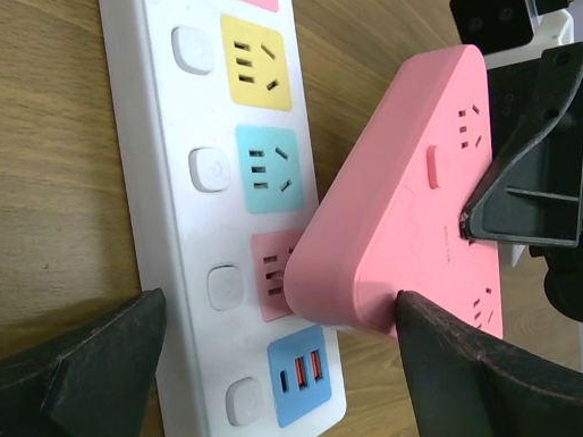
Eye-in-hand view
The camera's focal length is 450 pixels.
Prompt: If the pink adapter at column 380, row 237 were nudged slightly to the left in the image, would the gap between it and the power strip at column 201, row 42 in the photo shrink?
Response: Yes.

Prompt: Is it accurate to tell a viewer of this photo that the pink adapter at column 380, row 237 sits on the left side of the power strip at column 201, row 42?
Response: No.

